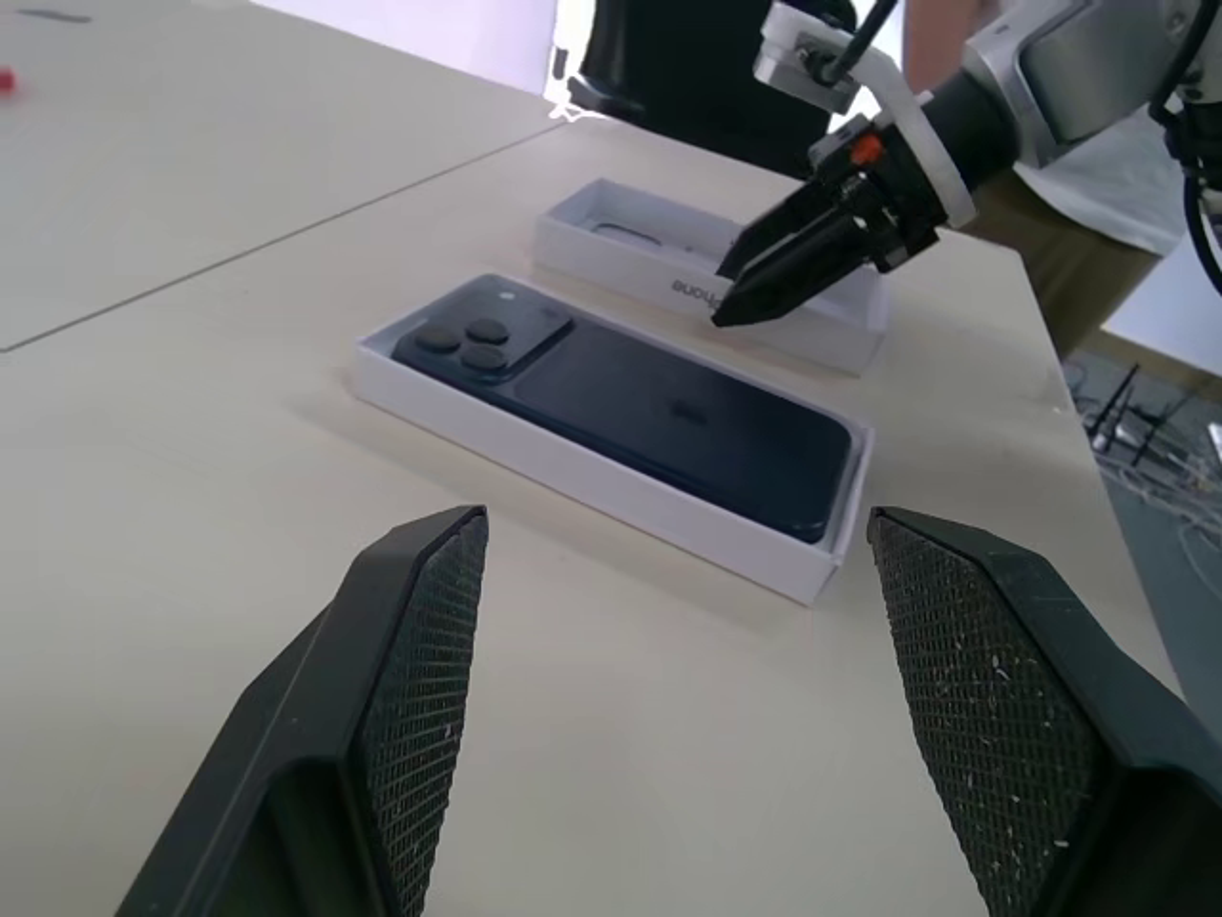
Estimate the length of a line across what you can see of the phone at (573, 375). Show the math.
Actual size: about 15.8 cm
Edge pixels: (422, 311), (836, 488)
Apparent size = sqrt((836 - 422)^2 + (488 - 311)^2) = 450 px
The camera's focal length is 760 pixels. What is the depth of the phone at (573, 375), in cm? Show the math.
Distance = focal length * actual size / apparent size = 760 * 15.8 / 450 = 26.7 cm
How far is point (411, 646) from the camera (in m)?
0.07
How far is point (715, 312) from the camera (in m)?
0.35
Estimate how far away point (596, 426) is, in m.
0.24
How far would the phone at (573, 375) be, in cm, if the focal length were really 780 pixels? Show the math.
Distance = focal length * actual size / apparent size = 780 * 15.8 / 450 = 27.4 cm
